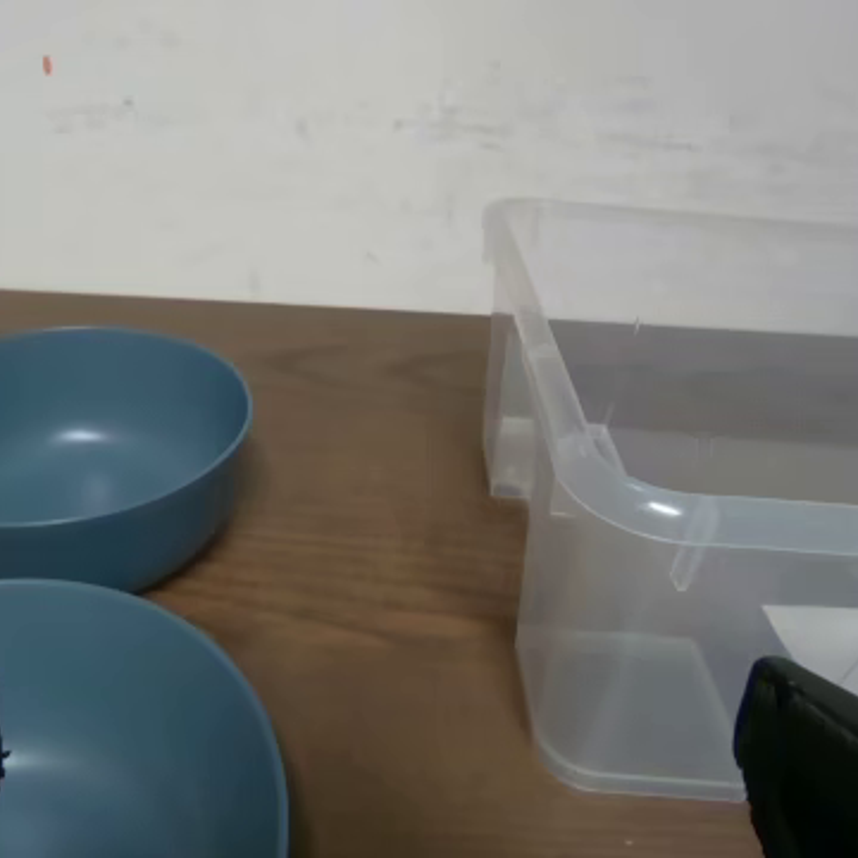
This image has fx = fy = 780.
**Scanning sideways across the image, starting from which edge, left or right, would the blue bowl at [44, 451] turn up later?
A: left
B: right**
B

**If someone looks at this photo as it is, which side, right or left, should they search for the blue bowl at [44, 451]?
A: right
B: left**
B

